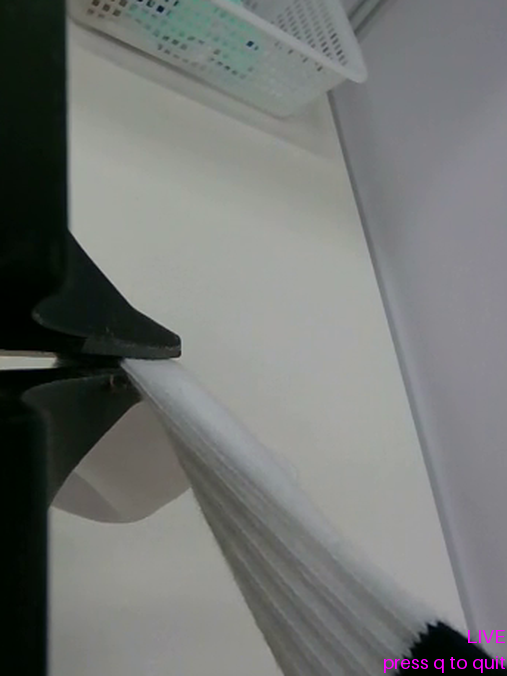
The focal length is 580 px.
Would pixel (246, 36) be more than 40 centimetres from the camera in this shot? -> yes
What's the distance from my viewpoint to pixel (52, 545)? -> 32.2 centimetres
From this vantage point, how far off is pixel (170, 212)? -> 51.5 centimetres
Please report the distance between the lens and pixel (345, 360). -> 56.9 centimetres
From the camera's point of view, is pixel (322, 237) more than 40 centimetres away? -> yes
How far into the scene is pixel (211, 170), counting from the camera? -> 58.2 centimetres
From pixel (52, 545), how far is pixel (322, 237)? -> 44.1 centimetres
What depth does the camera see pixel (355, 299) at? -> 63.0 centimetres
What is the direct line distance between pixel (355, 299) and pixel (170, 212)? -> 22.9 centimetres
